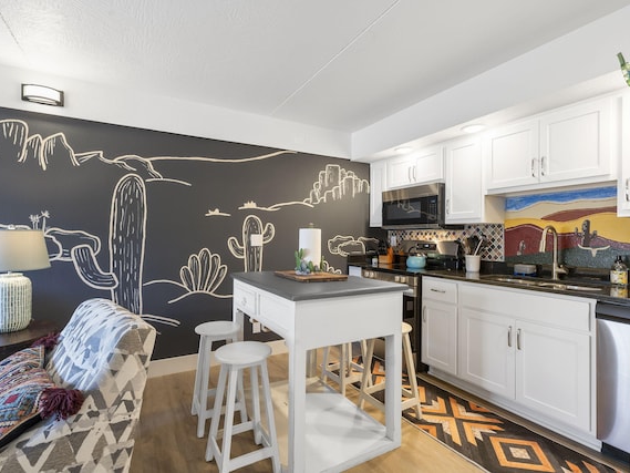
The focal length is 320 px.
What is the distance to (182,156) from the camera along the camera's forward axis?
3.09 meters

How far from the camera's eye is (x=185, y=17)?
189 cm

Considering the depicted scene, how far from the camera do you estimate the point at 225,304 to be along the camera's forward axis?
3285 mm

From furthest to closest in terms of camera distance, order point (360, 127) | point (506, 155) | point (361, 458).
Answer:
point (360, 127)
point (506, 155)
point (361, 458)

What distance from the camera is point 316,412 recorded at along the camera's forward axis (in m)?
2.25

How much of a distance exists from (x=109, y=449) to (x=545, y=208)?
3.17 m

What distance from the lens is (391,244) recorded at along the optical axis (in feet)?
13.9

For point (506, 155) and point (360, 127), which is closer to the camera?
point (506, 155)

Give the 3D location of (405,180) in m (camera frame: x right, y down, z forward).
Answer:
(1.00, -0.62, 3.58)

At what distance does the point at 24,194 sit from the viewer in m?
2.54

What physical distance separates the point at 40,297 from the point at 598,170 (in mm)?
4115

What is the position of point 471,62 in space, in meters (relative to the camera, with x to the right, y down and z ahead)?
(1.13, -1.26, 2.37)

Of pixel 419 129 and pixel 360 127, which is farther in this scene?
pixel 360 127

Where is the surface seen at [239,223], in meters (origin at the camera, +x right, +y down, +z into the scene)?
(-0.78, -0.14, 3.36)

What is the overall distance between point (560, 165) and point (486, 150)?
60 cm

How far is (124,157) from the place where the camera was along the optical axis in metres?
2.86

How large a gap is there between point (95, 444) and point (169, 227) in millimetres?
2122

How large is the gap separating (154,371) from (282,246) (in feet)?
5.59

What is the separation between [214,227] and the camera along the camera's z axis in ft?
10.6

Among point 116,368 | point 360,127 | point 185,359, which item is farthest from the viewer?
point 360,127

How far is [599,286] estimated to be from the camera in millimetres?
2222

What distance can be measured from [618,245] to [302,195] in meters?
2.72

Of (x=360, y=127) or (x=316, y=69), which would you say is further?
(x=360, y=127)
